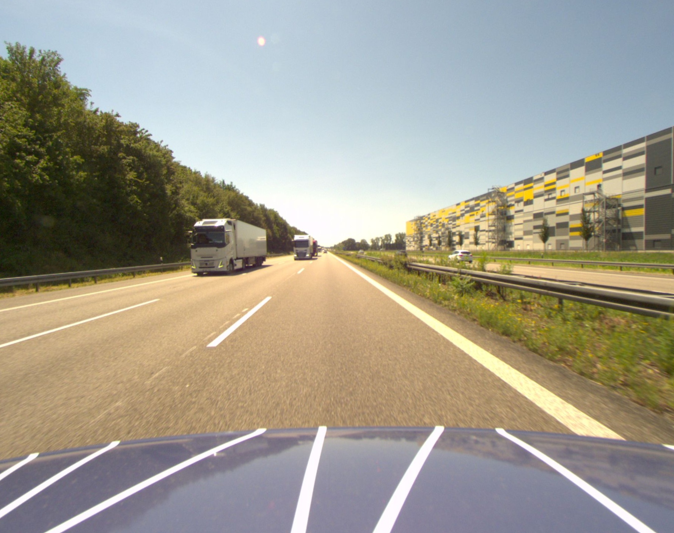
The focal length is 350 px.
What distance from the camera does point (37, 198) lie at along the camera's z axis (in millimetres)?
19793

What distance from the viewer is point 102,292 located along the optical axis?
15.3 metres

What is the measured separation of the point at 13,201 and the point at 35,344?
1594 cm

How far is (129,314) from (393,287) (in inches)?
372

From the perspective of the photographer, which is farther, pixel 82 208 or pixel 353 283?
pixel 82 208

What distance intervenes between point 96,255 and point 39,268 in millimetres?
6396

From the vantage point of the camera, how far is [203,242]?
24042 millimetres

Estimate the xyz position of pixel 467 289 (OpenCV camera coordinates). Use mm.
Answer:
(4186, 732, 11441)

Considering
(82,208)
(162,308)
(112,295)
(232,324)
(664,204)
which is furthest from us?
(664,204)

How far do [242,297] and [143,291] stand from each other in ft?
18.9

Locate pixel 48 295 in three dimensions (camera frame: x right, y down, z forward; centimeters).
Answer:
(-1243, 125, 1437)

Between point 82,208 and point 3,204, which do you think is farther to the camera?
point 82,208

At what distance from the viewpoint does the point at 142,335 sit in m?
7.01

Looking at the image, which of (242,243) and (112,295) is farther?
(242,243)

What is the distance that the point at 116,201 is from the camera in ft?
92.5

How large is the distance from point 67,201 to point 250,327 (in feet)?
69.5

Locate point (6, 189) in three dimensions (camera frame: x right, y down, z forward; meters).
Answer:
(-17.42, -4.03, 17.27)

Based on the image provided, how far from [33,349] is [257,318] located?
4273 mm

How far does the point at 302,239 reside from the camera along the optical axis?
54.1 meters

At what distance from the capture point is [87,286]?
17848 mm

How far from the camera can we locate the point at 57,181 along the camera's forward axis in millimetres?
21071

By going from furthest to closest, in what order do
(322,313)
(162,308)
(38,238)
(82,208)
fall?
(82,208) → (38,238) → (162,308) → (322,313)

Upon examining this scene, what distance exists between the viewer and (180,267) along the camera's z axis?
112ft
